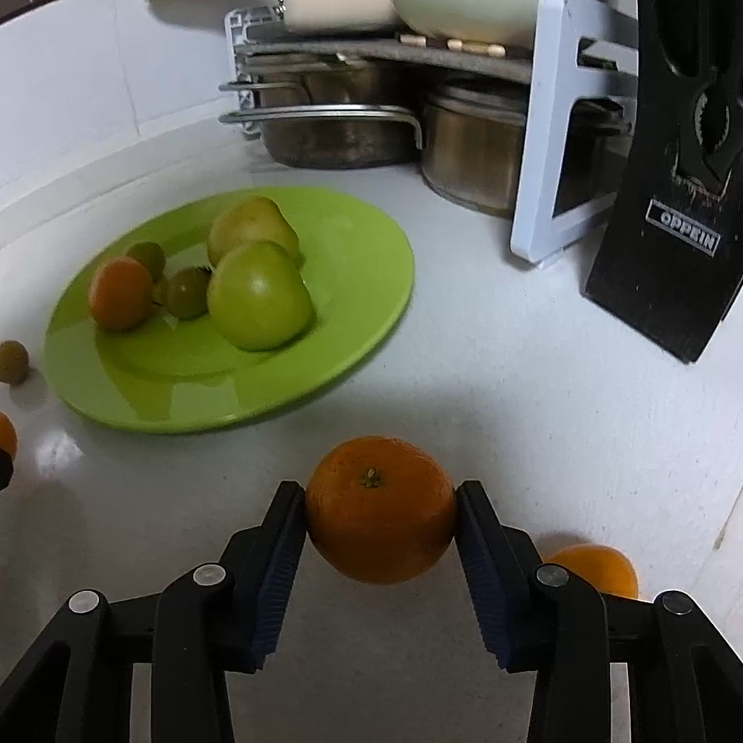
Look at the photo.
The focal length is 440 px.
Compare the green plate with the orange at 379,499: which one is closer to the camera?
The orange.
will need to grip the orange at 379,499, how wide is it
38 millimetres.
